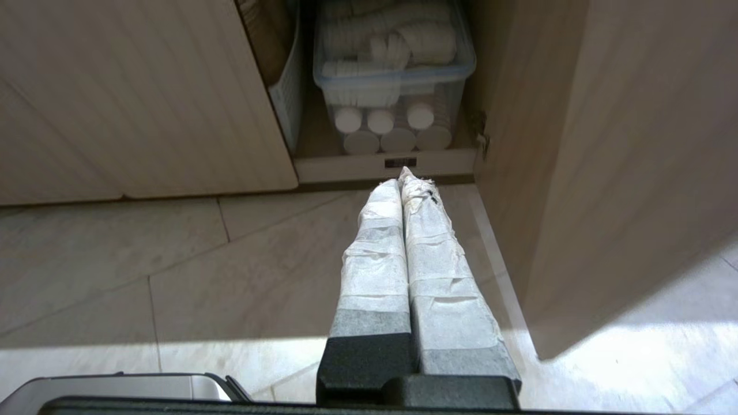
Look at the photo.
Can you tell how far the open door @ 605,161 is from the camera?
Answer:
Approximately 0.386 m.
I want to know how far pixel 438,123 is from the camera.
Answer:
Approximately 0.776 m.
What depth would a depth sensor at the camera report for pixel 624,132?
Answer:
Approximately 0.351 m.
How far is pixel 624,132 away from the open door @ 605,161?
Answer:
Approximately 0.041 m.
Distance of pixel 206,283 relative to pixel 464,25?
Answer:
Approximately 0.755 m.
